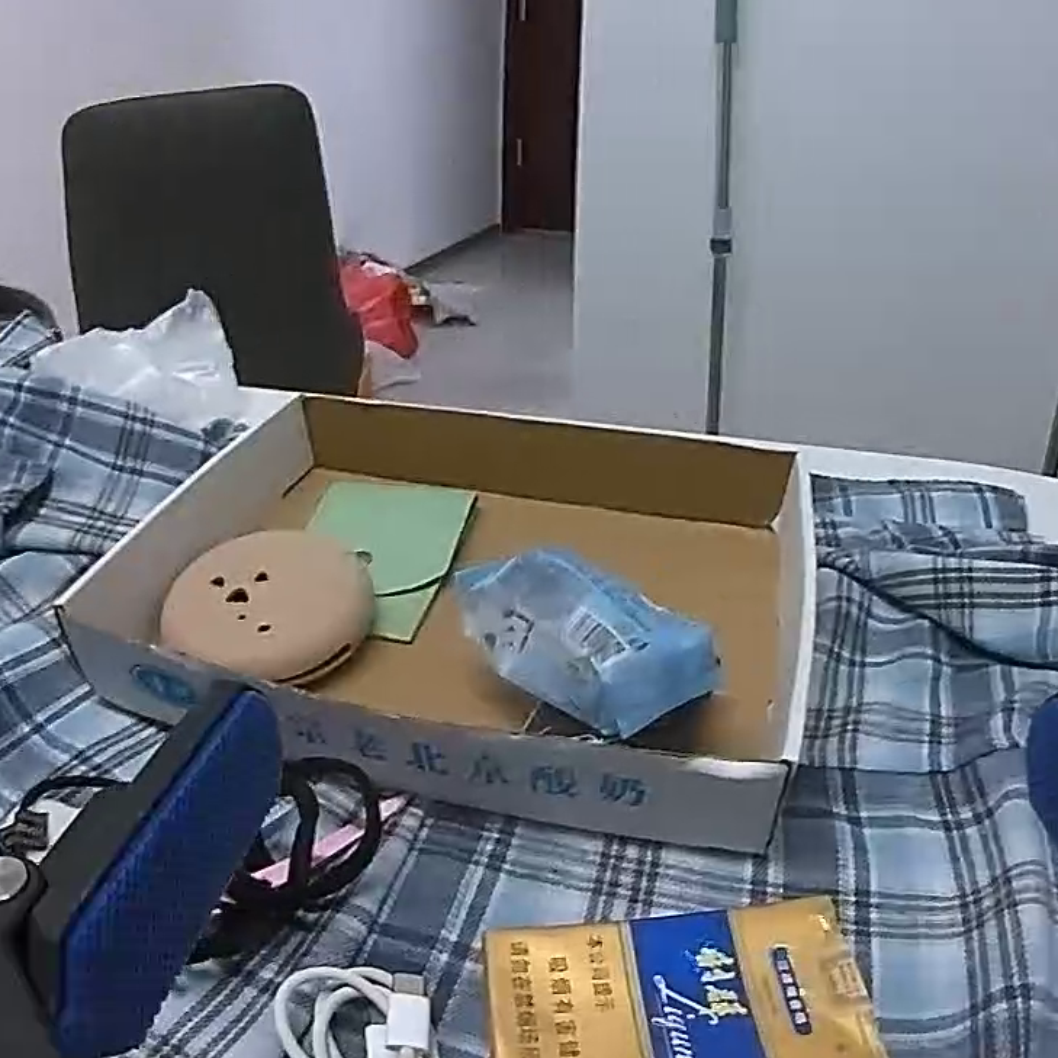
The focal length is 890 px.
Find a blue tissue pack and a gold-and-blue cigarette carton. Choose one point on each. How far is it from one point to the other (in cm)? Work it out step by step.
Blue tissue pack: at (565, 632), depth ≈ 25.2 cm
Gold-and-blue cigarette carton: at (694, 1019), depth ≈ 16.8 cm
Offset in the image plane ≈ 8.1 cm
Depth offset = 25.2 − 16.8 = 8.4 cm
Distance = √(offset in the image plane² + depth offset²) = √(8.1² + 8.4²) = 11.7 cm
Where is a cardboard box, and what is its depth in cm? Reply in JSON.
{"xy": [703, 520], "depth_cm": 39.6}
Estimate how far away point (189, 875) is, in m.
0.08
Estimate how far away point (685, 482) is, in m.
0.39
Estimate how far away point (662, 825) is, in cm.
23.3
